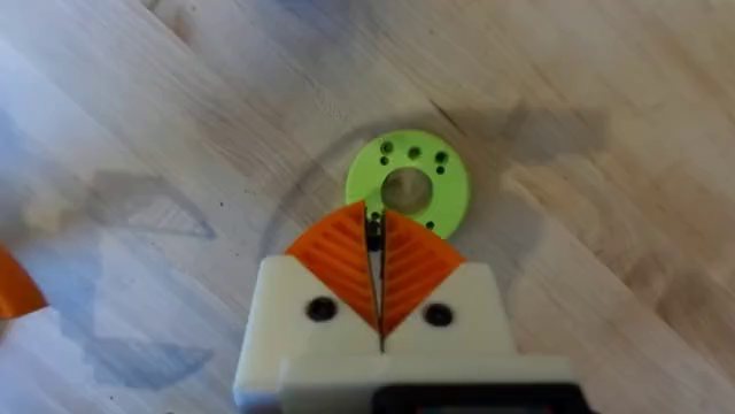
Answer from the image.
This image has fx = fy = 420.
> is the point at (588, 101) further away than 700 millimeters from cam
No.
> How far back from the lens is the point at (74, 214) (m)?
~0.336 meters.
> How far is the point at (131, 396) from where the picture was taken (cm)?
~35.9 centimeters.
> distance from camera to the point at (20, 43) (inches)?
~12.4 inches.
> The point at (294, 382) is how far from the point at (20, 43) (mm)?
~357 millimeters.
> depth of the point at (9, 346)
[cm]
~35.7 centimeters.
